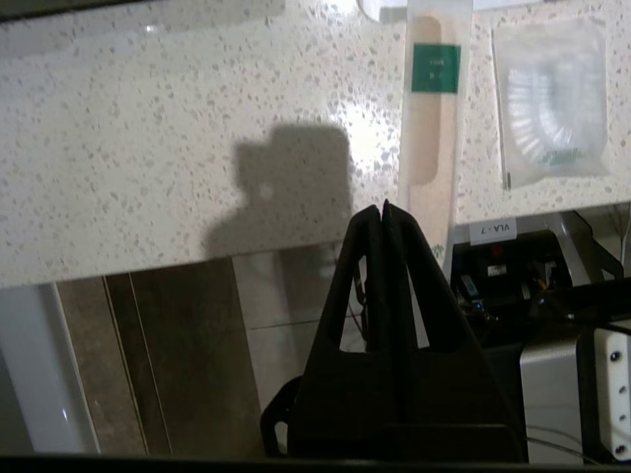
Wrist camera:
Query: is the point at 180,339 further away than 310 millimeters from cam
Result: yes
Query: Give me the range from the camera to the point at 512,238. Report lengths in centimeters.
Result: 90.6 centimeters
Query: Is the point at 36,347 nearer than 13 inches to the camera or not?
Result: no
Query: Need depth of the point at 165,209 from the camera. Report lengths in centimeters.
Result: 27.9 centimeters
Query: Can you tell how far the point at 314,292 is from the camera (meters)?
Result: 1.193 meters
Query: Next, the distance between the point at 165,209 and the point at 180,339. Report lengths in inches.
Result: 21.3 inches
